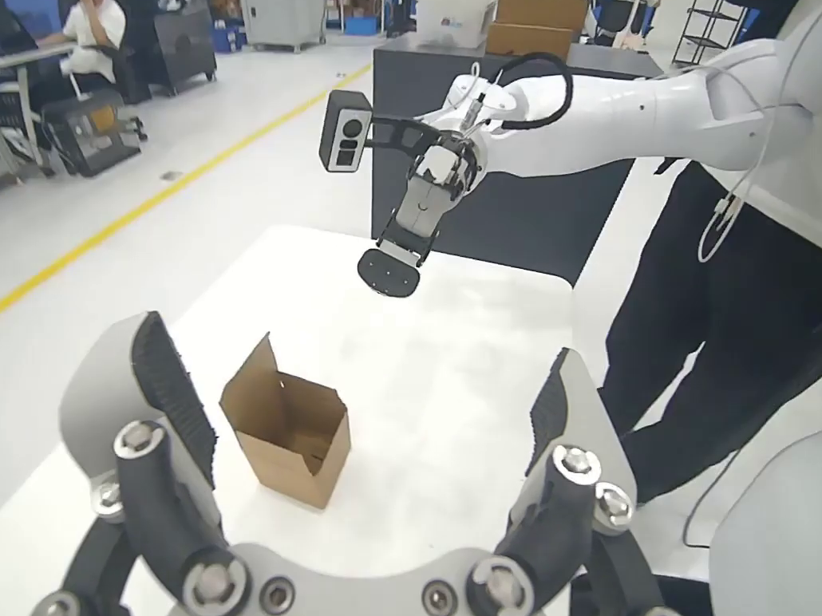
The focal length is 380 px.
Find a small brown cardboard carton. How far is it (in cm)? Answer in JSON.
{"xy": [290, 424], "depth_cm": 45.8}
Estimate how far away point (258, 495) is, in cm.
42.0
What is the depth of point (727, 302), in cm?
58.4
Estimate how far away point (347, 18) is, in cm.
555.7
